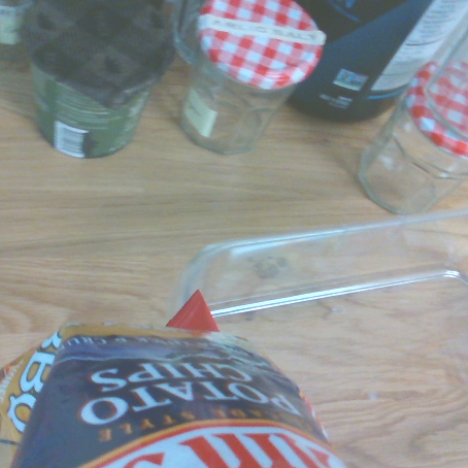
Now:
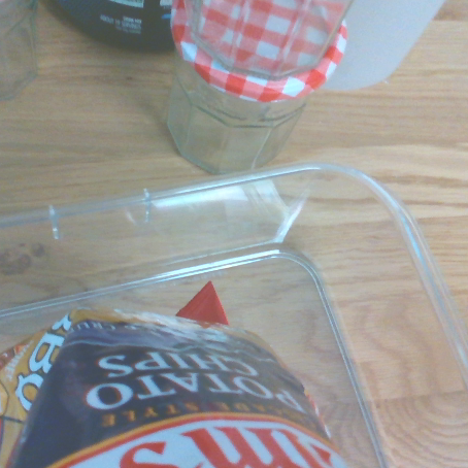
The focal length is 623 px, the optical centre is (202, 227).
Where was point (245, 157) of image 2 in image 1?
[423, 201]
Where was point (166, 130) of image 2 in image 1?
[356, 179]
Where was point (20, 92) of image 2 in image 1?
[252, 146]
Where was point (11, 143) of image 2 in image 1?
[251, 183]
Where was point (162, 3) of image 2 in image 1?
[373, 88]
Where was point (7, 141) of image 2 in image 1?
[248, 182]
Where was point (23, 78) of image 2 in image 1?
[259, 136]
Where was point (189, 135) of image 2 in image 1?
[385, 183]
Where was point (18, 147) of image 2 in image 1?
[256, 187]
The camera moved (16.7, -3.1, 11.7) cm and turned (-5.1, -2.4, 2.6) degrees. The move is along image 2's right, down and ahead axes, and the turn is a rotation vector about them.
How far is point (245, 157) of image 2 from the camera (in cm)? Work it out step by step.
In image 1: (423, 201)
Lens distortion: small
Without the rotation = (423, 201) rotated by (5.1, 2.4, -2.6) degrees = (452, 133)
Parallax in x = 452 - 245 = 207 px
Pixels from centre = 452 - 202 = 250 px
Depth = (focal length · move right - pixels from centre · move ahead) / parallax = (623 · 16.7 - 250 · 11.7) / 207 = (10404.1 - 2925) / 207 = 7479.1 / 207 = 36.1 cm
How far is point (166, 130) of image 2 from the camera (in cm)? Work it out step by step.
In image 1: (356, 179)
Lens distortion: small
Without the rotation = (356, 179) rotated by (5.1, 2.4, -2.6) degrees = (382, 114)
Parallax in x = 382 - 166 = 216 px
Pixels from centre = 382 - 202 = 180 px
Depth = (focal length · move right - pixels from centre · move ahead) / parallax = (623 · 16.7 - 180 · 11.7) / 216 = (10404.1 - 2106) / 216 = 8298.1 / 216 = 38.4 cm
